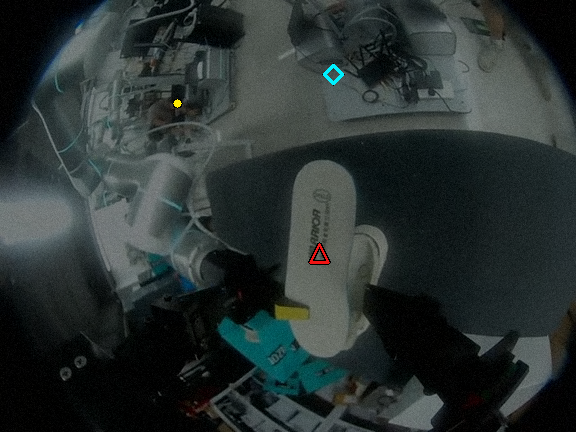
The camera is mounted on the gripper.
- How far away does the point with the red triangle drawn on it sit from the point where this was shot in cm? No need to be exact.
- 18 centimeters.
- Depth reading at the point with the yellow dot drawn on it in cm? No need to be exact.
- 164 centimeters.
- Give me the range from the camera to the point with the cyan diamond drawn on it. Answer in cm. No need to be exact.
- 81 centimeters.
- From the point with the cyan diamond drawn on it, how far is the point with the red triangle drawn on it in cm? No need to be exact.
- 108 centimeters.
